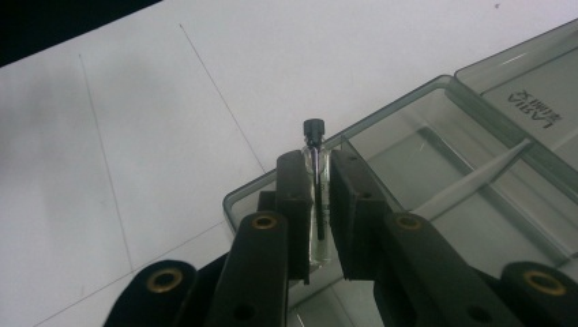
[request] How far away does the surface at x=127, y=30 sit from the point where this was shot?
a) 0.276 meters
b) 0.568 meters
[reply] a) 0.276 meters
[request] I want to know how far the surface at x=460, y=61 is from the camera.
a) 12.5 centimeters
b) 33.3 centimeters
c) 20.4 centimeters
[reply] c) 20.4 centimeters
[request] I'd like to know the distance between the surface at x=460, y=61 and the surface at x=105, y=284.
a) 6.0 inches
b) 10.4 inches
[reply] b) 10.4 inches
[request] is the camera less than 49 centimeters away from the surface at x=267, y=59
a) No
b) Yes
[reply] b) Yes
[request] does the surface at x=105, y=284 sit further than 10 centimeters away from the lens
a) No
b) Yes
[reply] b) Yes
